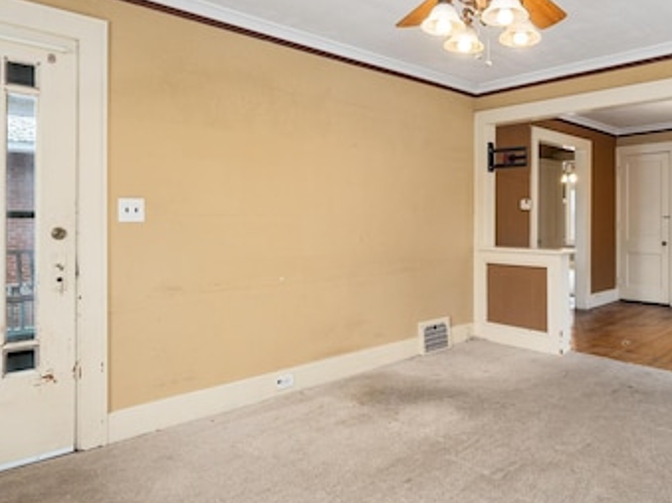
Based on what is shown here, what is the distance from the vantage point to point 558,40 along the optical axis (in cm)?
349

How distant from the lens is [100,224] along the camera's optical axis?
119 inches

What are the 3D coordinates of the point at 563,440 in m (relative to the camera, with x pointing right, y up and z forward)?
(1.25, -1.02, 2.74)

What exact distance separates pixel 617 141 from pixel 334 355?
212 inches

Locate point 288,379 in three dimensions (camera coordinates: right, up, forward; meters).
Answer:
(-0.28, -0.86, 3.76)

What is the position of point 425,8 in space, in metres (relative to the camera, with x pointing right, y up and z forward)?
(0.40, 1.07, 2.23)

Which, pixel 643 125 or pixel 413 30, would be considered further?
pixel 643 125

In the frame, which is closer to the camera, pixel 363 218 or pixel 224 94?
pixel 224 94

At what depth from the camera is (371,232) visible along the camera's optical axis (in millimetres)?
4230

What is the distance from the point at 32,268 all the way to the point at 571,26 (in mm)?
3423

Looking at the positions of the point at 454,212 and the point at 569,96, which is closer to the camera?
the point at 569,96

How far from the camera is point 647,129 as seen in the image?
21.3 ft

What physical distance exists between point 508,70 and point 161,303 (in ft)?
10.7

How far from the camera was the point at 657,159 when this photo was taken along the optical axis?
6480 mm

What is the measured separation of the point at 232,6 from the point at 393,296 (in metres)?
2.44

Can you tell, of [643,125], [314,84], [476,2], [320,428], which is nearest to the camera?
[476,2]

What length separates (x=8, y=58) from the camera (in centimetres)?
279

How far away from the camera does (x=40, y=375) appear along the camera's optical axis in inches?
116

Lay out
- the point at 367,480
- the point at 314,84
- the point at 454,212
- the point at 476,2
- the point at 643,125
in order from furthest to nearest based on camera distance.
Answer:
the point at 643,125, the point at 454,212, the point at 314,84, the point at 367,480, the point at 476,2

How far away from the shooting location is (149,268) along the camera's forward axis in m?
3.20

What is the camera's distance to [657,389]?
3.43 meters

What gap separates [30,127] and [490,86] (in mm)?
3605

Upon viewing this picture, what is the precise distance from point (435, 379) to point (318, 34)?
263 centimetres
